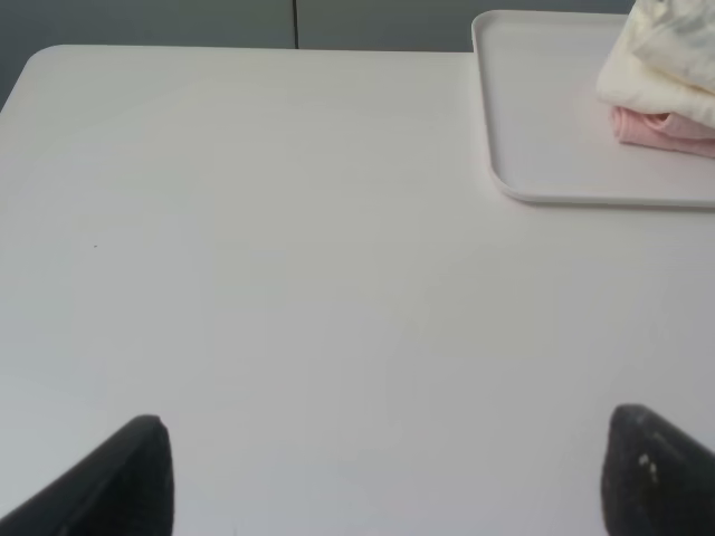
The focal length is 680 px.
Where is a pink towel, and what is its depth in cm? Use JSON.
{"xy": [666, 131], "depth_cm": 55.7}
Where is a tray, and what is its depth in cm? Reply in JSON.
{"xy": [554, 151], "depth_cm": 57.1}
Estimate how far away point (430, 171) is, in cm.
55.3
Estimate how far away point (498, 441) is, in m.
0.397
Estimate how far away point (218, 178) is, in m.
0.536
